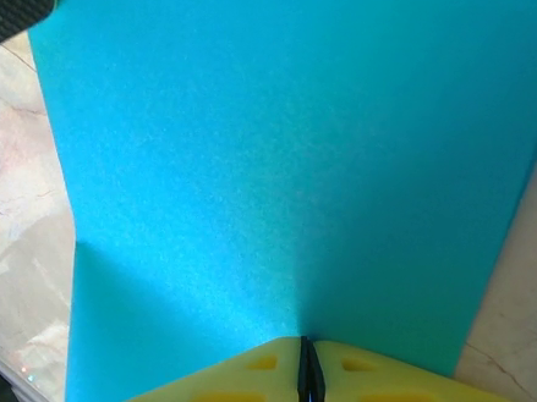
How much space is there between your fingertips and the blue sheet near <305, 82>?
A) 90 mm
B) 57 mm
B

